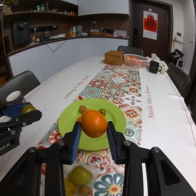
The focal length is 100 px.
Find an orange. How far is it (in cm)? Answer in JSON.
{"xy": [94, 126], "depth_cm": 9.7}
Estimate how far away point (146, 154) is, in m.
0.061
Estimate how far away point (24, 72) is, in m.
0.516
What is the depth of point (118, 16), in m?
1.513
